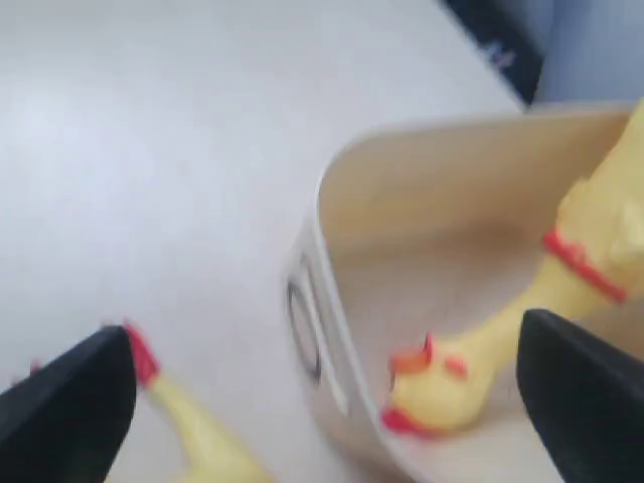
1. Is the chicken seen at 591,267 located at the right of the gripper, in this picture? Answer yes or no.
Yes.
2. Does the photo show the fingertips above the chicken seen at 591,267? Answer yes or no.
No.
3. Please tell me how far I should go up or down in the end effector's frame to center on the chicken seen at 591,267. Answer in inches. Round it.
2 down
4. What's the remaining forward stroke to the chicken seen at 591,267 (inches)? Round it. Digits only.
6
